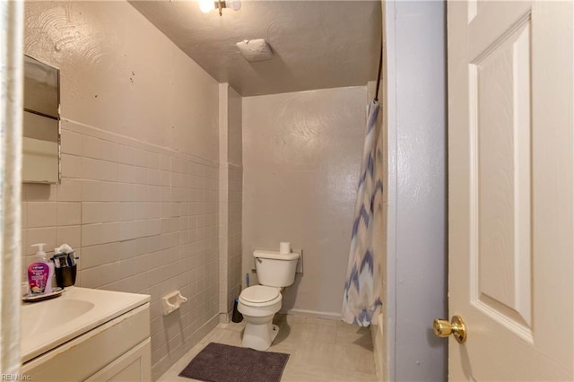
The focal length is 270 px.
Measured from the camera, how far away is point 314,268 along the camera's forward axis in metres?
2.69

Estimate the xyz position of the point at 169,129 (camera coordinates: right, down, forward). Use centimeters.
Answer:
(-81, -43, 188)

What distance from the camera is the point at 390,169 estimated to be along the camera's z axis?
0.78 m

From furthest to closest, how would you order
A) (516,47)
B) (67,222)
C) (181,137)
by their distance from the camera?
(181,137), (67,222), (516,47)

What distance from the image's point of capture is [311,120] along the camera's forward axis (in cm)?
273

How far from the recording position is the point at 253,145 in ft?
9.41

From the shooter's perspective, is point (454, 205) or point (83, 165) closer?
point (454, 205)

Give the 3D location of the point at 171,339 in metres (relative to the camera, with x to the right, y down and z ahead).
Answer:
(-0.79, 1.02, 1.86)

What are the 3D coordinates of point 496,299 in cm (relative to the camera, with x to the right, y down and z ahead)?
(40, 21, 52)

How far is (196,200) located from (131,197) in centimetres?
64

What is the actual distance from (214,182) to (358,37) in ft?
5.30

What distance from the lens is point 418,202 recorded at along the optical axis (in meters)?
0.77

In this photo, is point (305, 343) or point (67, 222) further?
point (305, 343)

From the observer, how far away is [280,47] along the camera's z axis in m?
1.99

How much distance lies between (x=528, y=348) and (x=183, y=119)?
6.98 ft

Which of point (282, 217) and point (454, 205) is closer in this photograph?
point (454, 205)

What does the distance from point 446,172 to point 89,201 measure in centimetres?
152

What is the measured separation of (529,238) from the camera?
44 cm

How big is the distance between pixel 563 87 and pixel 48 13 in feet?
5.56

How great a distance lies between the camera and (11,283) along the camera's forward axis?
252mm

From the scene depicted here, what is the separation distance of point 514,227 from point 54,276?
4.94 feet

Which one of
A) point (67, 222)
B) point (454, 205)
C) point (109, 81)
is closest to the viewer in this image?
point (454, 205)

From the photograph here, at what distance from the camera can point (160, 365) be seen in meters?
1.74
